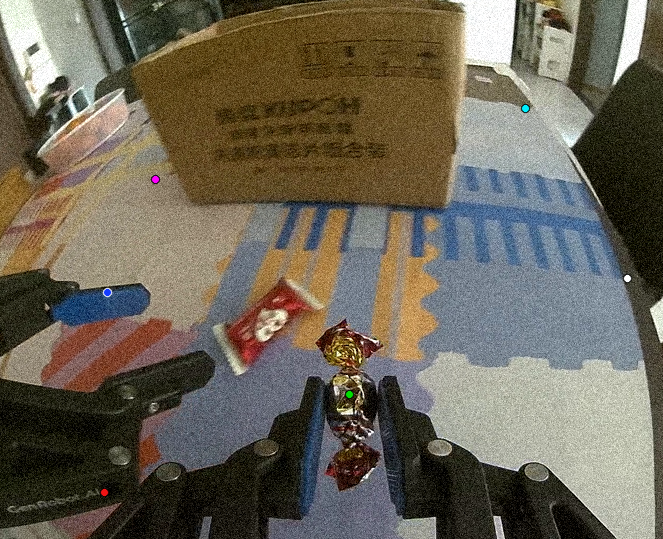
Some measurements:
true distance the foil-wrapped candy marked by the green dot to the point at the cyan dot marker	448 millimetres.
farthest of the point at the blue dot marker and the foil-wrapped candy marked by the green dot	The point at the blue dot marker.
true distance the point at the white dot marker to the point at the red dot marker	323 millimetres.
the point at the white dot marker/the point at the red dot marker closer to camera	The point at the red dot marker.
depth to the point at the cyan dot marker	351 millimetres.
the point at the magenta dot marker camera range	353 millimetres.
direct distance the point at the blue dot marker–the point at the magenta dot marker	268 millimetres.
